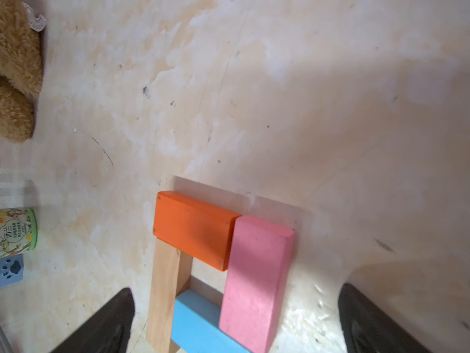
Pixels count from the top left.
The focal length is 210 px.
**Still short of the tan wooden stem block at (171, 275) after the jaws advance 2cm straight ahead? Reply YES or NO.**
YES

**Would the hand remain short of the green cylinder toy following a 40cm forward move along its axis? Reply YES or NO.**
NO

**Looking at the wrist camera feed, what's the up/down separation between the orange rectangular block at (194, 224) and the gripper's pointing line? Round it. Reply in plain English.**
In the wrist camera image, the vertical offset of the orange rectangular block at (194, 224) from the gripper's pointing line is 1cm up.

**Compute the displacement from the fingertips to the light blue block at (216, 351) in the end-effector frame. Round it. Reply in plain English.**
The TCP reaches the light blue block at (216, 351) after a tool-frame translation of 1cm to the left, 5cm down and 0cm forward.

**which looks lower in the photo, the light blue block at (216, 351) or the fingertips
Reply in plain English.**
In the photo, the light blue block at (216, 351) appears lower than the fingertips.

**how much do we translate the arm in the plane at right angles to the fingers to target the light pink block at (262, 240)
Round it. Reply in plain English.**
The in-plane displacement between the gripper axis and the light pink block at (262, 240) amounts to 1cm to the right and 2cm up.

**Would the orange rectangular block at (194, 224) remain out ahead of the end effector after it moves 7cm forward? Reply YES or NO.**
NO

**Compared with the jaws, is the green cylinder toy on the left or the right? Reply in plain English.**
To line up with the green cylinder toy, the gripper must shift left.

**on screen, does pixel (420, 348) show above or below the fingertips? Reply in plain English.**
Pixel (420, 348) appears below the fingertips in the shot.

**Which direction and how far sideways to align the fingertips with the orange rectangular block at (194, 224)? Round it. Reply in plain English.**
Centering the tool tip on the orange rectangular block at (194, 224) calls for a sideways translation of 2cm to the left.

